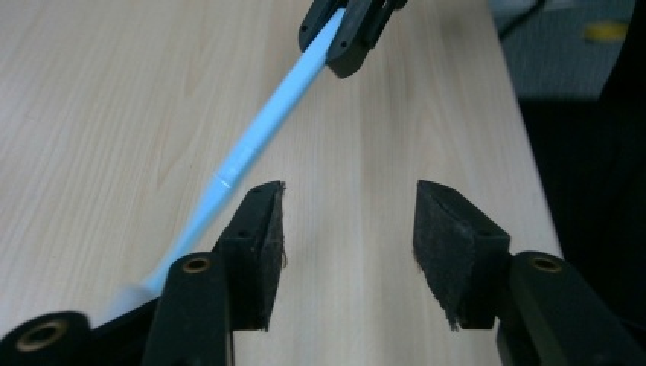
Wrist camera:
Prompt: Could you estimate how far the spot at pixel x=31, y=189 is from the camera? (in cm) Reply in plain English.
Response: Roughly 26.2 centimetres.

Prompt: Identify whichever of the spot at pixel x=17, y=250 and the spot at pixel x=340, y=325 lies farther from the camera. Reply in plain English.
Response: The spot at pixel x=17, y=250 is deeper.

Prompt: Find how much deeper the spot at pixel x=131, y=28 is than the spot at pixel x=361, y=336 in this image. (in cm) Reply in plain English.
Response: It's 16.0 centimetres deeper.

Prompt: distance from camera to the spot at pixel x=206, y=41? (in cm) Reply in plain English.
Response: 30.9 centimetres from the camera.

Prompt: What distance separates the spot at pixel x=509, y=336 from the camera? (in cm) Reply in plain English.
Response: Depth: 6.8 centimetres.

